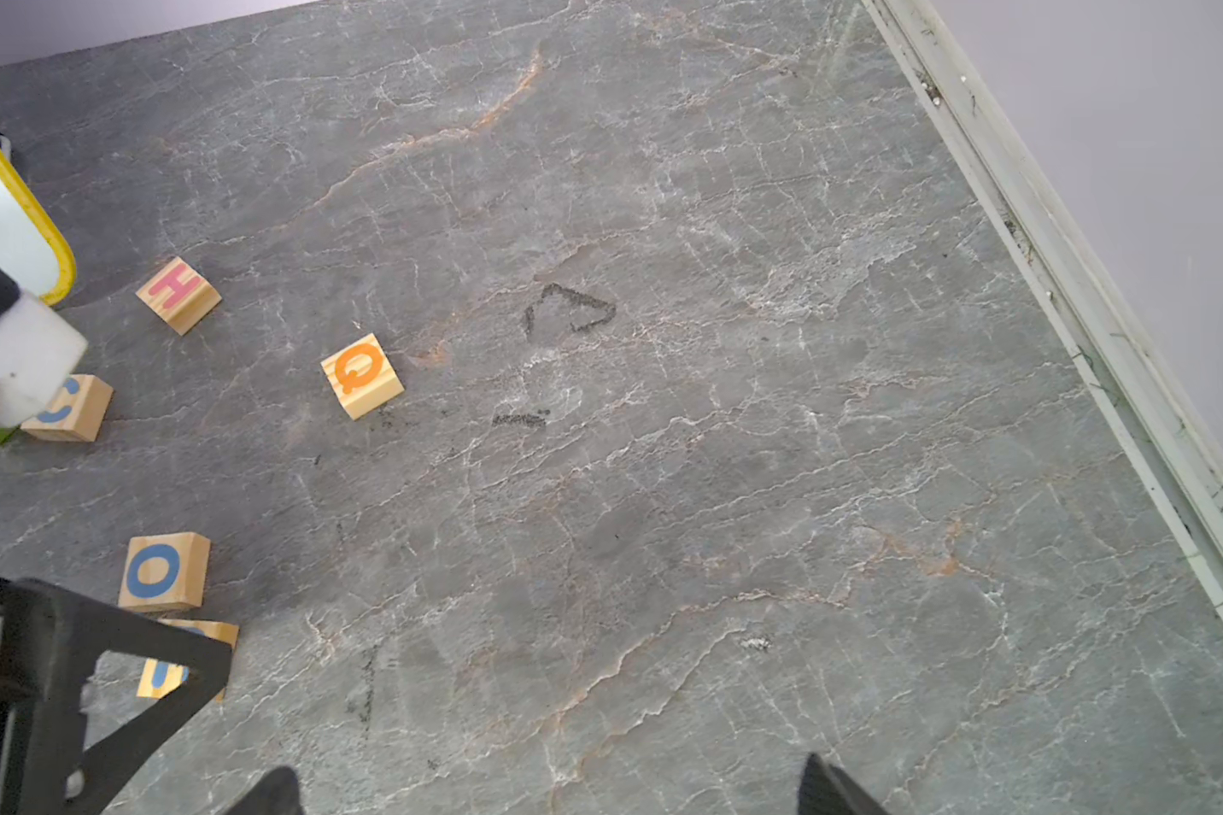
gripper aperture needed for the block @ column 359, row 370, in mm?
roughly 30 mm
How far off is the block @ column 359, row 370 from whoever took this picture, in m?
roughly 0.29 m
